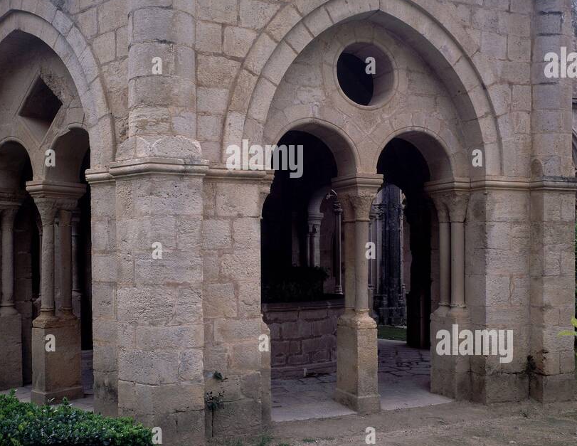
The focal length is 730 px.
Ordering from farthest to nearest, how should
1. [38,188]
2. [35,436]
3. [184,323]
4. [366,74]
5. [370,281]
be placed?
[370,281] → [366,74] → [38,188] → [184,323] → [35,436]

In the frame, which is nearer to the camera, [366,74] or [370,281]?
[366,74]

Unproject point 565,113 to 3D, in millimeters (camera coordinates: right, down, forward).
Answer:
(3584, -1421, 9509)

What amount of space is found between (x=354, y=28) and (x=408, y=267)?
51.8 feet

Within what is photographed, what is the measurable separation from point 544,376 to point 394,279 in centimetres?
967

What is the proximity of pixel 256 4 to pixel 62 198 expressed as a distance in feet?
11.9

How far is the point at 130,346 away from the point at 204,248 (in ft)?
4.04

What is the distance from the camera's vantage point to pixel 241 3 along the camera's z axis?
7.71 meters

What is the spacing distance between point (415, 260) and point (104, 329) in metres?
7.36

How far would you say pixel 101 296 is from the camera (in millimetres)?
7721

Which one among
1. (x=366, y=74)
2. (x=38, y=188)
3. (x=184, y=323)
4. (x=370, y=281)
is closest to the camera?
(x=184, y=323)

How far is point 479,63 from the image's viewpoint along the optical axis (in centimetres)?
921

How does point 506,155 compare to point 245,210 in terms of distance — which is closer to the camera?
point 245,210

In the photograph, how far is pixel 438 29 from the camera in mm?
9019

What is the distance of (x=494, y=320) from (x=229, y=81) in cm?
456

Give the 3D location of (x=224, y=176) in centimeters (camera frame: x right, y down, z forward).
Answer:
(-67, -48, 755)

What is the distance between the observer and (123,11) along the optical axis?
24.5 feet

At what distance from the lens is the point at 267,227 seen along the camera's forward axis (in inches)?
625

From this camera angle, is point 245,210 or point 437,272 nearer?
point 245,210

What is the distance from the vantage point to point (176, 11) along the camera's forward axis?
695cm

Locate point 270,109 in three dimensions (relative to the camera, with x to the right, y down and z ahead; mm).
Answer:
(-204, -1289, 8263)

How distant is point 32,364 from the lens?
10.00 meters

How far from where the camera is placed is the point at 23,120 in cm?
952
